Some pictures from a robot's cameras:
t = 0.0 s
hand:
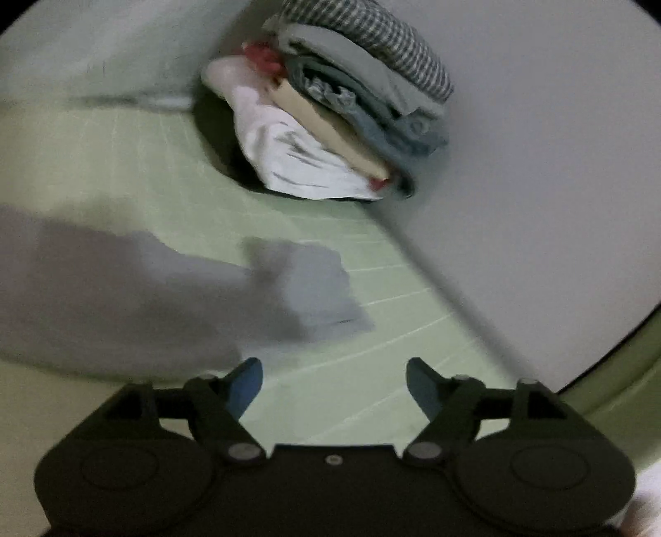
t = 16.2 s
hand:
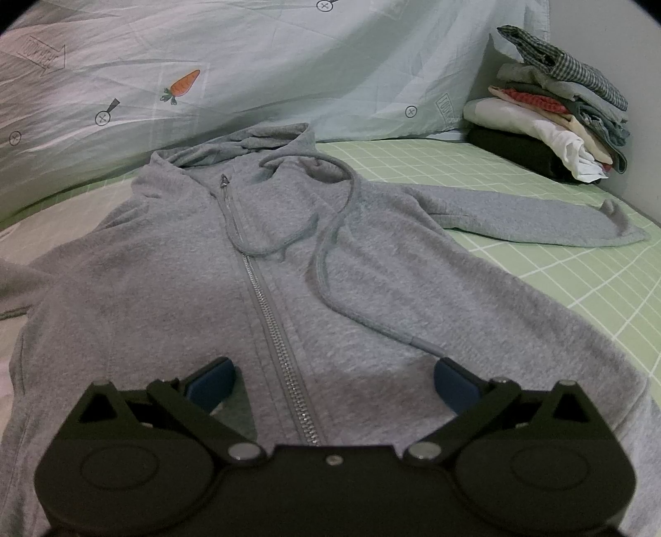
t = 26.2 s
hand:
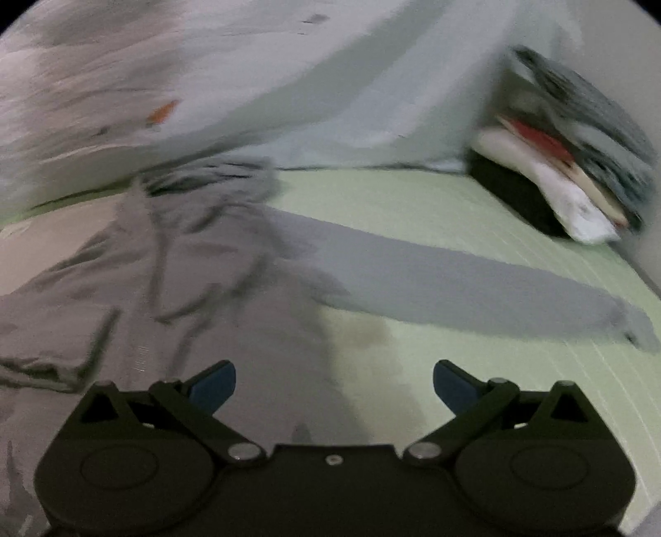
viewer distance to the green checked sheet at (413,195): 486 millimetres
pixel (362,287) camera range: 305 millimetres
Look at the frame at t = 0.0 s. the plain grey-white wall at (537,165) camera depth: 323 millimetres
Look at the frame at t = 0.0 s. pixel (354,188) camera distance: 402 millimetres
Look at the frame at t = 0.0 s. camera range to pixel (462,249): 414 millimetres
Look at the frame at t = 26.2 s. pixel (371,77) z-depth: 434 millimetres
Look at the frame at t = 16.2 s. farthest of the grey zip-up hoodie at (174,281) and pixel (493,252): pixel (493,252)
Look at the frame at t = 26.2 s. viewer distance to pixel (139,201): 378 millimetres
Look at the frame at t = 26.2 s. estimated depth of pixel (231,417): 185 millimetres
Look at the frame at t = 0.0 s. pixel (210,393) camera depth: 80 millimetres
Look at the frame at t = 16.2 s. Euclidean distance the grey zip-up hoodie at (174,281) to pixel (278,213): 106 millimetres
